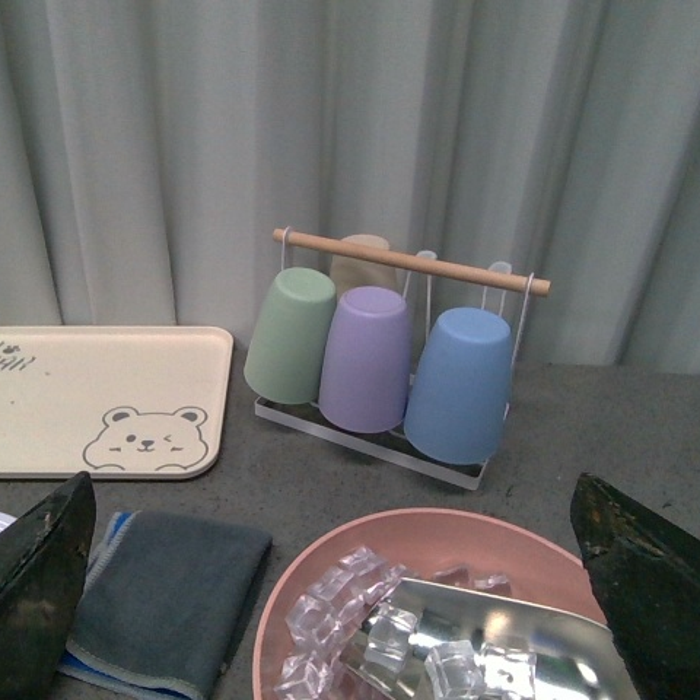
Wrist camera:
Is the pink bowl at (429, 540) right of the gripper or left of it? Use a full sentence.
The side of the gripper that the pink bowl at (429, 540) is on is the right.

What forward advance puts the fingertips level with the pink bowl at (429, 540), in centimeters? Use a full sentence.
Projected onto the approach axis, the distance from the fingertips to the pink bowl at (429, 540) comes to 17.3 centimetres.

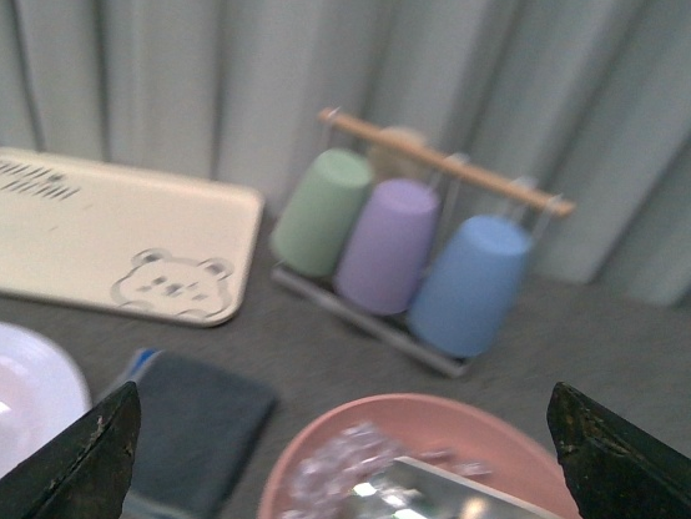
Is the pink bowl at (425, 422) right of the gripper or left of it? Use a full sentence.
The side of the gripper that the pink bowl at (425, 422) is on is the right.

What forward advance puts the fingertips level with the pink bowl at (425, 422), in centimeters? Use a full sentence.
Projected onto the approach axis, the distance from the fingertips to the pink bowl at (425, 422) comes to 16.5 centimetres.

